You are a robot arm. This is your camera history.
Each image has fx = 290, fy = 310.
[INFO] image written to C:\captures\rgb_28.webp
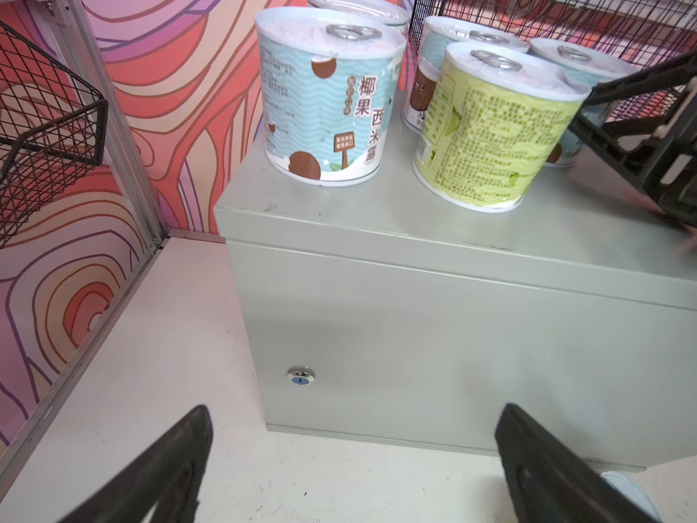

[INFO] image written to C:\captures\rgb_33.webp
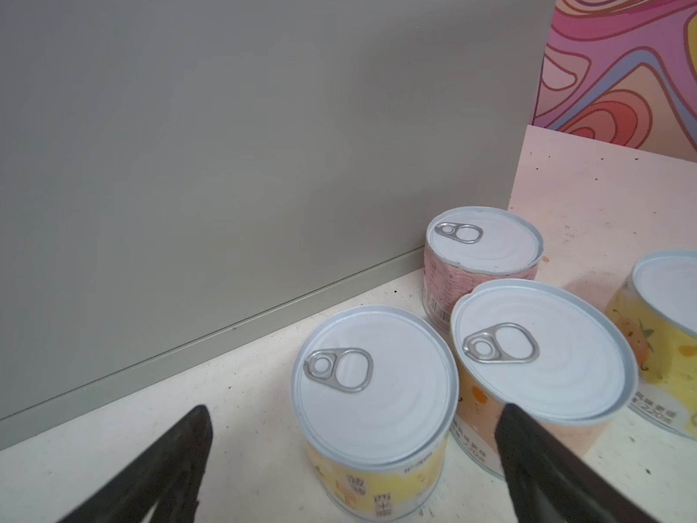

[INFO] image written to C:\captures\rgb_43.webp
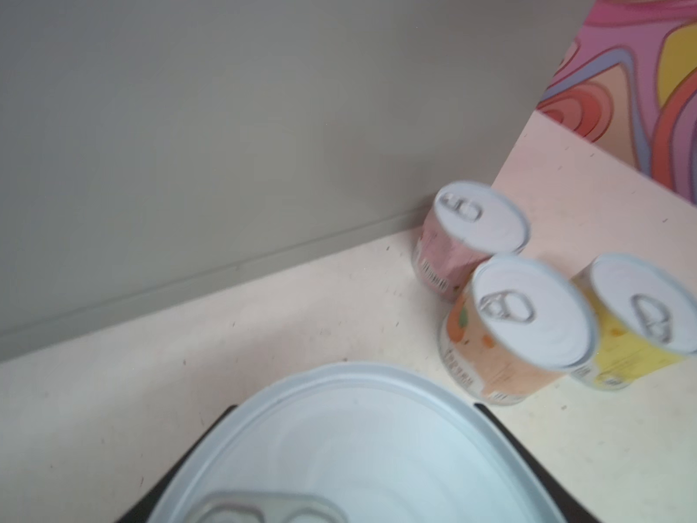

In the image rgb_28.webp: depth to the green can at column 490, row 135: 142 millimetres.
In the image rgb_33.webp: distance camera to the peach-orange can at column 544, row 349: 133 millimetres.
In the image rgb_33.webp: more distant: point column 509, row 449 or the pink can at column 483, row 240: The pink can at column 483, row 240.
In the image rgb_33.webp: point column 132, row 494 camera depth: 64 millimetres.
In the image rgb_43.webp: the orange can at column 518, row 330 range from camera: 167 millimetres.
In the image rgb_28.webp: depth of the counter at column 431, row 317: 194 millimetres.
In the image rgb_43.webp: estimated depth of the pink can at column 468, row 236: 210 millimetres.
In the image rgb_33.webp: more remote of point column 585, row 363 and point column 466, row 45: Point column 466, row 45.
